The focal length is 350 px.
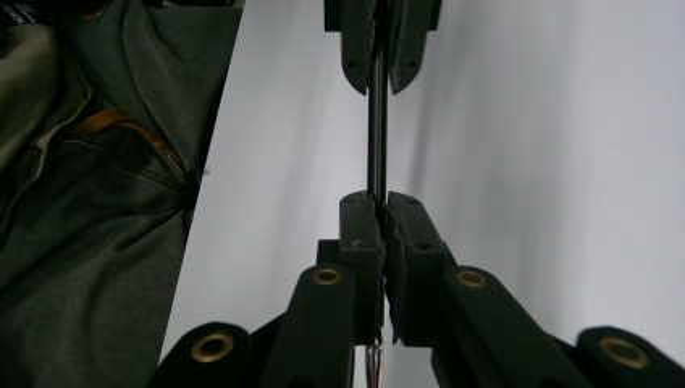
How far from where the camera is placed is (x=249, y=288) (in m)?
0.172

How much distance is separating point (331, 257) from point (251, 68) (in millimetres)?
151

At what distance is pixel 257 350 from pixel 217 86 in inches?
11.15

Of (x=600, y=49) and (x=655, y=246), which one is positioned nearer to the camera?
(x=655, y=246)

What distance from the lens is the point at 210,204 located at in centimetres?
18.0

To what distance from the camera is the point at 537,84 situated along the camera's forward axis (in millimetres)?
201

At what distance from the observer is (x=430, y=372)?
0.545 ft

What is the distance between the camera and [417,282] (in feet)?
0.244

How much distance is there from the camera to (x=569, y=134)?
0.195 meters

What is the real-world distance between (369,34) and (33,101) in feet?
0.833

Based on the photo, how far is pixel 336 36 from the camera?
204mm

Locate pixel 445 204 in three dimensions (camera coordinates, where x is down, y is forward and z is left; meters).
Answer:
(0.006, 0.184, -0.054)

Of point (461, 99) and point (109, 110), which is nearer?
point (461, 99)

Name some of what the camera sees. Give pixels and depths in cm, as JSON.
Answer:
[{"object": "strip", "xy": [378, 122], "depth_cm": 9.9}]

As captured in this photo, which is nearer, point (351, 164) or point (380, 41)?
point (380, 41)

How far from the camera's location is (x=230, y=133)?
0.189 meters

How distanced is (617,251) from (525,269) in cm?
5.1

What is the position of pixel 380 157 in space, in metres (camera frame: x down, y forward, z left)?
(-0.011, 0.102, -0.011)
